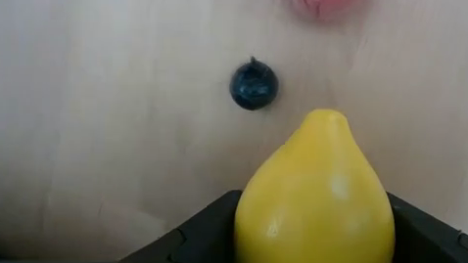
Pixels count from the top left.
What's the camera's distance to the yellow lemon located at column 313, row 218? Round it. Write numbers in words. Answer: Eight centimetres
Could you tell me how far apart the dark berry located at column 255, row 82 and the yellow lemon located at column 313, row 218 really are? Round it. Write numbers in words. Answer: Five centimetres
